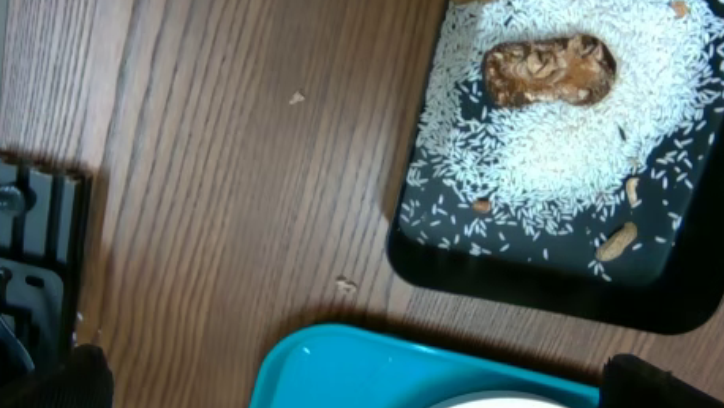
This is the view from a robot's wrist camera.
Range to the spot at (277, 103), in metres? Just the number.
0.292
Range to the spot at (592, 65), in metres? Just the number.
0.263
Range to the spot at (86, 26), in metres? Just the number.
0.281
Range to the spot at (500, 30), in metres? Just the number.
0.276
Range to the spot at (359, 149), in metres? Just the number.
0.299
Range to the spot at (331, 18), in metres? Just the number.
0.279
